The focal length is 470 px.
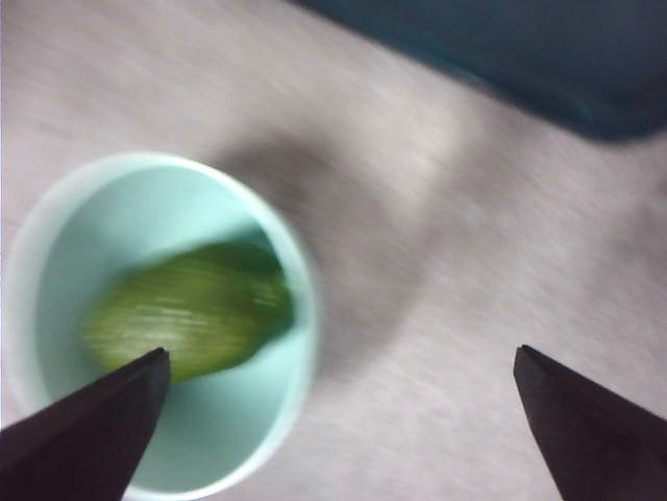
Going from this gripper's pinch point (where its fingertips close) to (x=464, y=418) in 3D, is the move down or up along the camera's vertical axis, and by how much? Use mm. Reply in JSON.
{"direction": "down", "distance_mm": 38}

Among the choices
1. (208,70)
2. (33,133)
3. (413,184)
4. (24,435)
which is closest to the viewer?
(24,435)

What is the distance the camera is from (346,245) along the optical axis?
203 mm

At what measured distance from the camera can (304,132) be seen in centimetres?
20.8

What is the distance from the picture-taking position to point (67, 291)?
0.189 metres

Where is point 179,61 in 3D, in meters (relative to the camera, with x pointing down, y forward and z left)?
(-0.090, 0.227, 0.078)

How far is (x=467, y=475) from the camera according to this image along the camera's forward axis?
19.0 cm

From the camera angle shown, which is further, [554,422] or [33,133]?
[33,133]

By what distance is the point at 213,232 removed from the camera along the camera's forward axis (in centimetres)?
20.2

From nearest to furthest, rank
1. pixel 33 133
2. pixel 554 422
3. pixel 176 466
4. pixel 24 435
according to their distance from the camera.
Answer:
pixel 24 435 → pixel 554 422 → pixel 176 466 → pixel 33 133

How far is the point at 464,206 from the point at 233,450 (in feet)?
0.413

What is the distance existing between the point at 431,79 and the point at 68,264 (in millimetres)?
163

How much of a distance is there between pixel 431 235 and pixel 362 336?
0.052 m

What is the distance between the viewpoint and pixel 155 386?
0.115 meters

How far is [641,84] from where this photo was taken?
167 mm

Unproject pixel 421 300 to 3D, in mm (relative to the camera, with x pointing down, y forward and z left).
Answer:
(21, 194, -33)

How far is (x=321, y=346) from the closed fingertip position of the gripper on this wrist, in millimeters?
85

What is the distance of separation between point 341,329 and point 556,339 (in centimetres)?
8.5

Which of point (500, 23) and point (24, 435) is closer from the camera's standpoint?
point (24, 435)

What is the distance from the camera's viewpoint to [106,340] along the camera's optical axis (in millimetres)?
177

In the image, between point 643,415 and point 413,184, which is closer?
point 643,415

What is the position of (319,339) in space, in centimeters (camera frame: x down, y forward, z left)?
(4.0, 20.7, 1.0)

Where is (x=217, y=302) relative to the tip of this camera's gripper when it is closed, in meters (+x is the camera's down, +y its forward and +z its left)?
(-0.011, 0.044, 0.045)

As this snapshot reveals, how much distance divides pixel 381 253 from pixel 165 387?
104 mm

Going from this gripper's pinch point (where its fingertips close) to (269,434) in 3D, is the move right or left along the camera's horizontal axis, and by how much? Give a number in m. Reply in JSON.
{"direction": "left", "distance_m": 0.025}

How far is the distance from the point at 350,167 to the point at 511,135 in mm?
65

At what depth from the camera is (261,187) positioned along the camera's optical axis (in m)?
0.214
